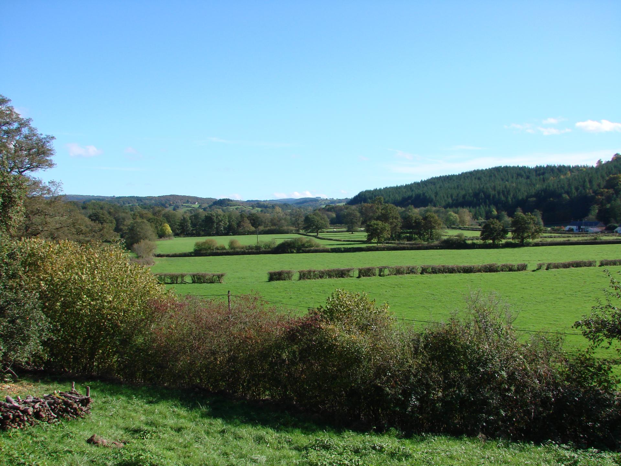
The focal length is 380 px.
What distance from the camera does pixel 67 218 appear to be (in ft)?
124

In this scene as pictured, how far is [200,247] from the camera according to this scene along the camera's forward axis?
3071 inches

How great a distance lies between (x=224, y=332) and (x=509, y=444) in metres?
9.34

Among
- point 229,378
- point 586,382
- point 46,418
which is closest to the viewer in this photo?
point 46,418

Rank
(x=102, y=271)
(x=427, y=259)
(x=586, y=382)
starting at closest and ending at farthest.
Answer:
(x=586, y=382)
(x=102, y=271)
(x=427, y=259)

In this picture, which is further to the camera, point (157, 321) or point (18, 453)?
point (157, 321)

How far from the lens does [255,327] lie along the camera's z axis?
548 inches

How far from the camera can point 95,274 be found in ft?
52.4

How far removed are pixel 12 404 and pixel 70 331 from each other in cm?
707

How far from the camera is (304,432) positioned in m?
11.0

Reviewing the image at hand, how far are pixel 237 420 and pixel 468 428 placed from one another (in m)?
6.71

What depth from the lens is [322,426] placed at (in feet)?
38.4

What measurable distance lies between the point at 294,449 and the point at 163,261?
207ft

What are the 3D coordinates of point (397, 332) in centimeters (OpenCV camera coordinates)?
(294, 335, 1287)

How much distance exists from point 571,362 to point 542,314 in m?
19.6

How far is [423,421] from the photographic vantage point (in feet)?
37.0

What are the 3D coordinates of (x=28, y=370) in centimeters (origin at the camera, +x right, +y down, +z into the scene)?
(-1094, 534, 1484)

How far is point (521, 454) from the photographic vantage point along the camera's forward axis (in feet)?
29.4

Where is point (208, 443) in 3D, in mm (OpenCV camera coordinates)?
(-2503, 5169, 9383)

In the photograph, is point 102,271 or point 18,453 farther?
point 102,271

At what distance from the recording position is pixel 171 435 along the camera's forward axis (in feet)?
31.4

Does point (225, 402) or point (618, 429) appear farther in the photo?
point (225, 402)

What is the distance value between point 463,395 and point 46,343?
15.4 meters
